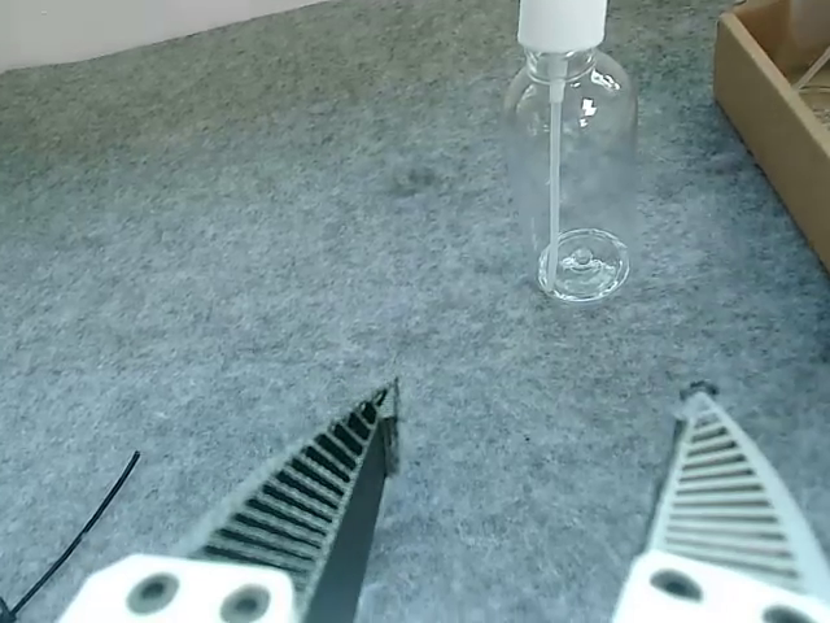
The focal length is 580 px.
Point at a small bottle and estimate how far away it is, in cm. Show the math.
Pixel: (572, 100)
Opposite edges: (507, 151), (635, 150)
Size in pixels = √((635 - 507)² + (151 - 150)²) = 128 px
True size ≈ 3.9 cm
Distance = focal length × true size / size in pixels = 580 × 3.9 / 128 = 17.7 cm
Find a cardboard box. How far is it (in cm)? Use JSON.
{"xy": [785, 135], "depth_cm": 21.9}
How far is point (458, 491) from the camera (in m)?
0.21
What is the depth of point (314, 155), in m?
0.34
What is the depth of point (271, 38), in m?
0.42
